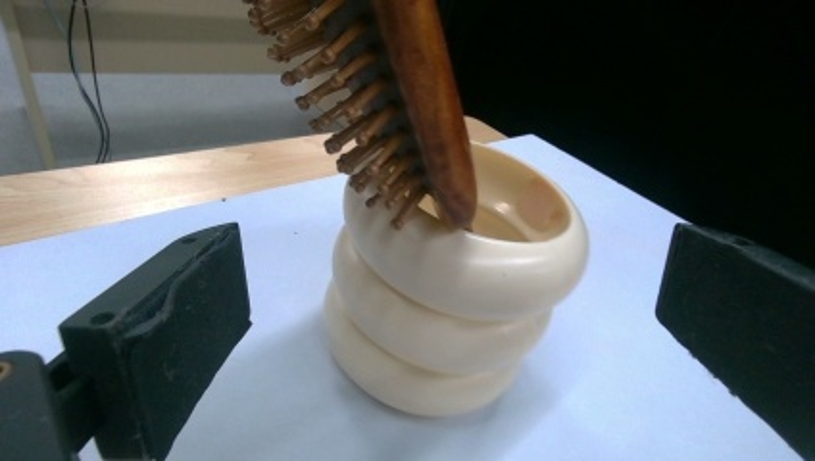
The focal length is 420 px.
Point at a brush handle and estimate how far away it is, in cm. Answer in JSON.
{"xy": [408, 20], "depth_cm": 8.6}
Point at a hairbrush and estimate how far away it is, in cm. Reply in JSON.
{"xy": [370, 41], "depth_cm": 8.5}
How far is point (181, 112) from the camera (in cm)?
137.8
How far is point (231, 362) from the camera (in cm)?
19.1
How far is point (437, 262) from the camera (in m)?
0.14
